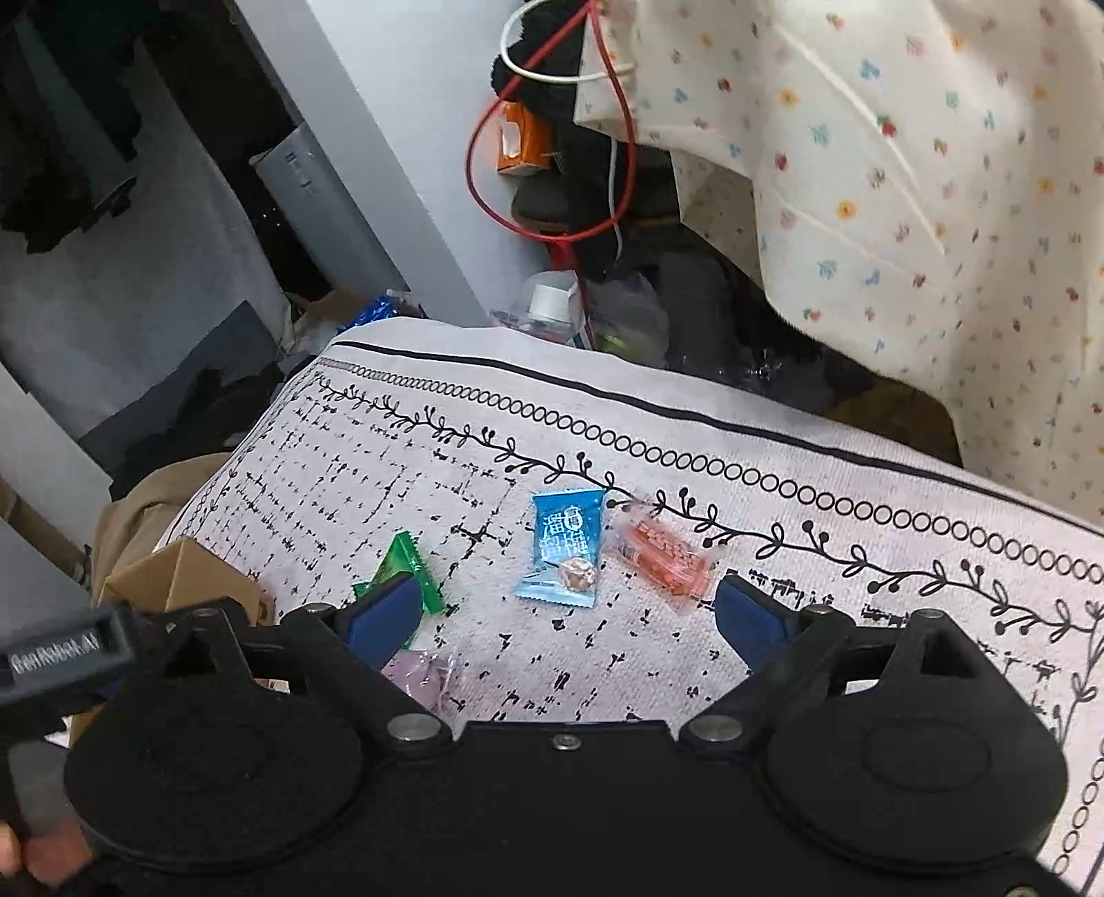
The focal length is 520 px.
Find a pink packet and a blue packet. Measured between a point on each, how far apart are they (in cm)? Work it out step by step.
Pink packet: at (663, 556), depth: about 24.3 cm
Blue packet: at (563, 549), depth: about 27.0 cm
Gap across the image: about 4.9 cm
Depth gap = 27.0 - 24.3 = 2.7 cm
Distance = sqrt(gap across the image^2 + depth gap^2) = sqrt(4.9^2 + 2.7^2) = 5.6 cm
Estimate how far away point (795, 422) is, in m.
0.276
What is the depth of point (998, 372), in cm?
22.8
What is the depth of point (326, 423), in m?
0.470
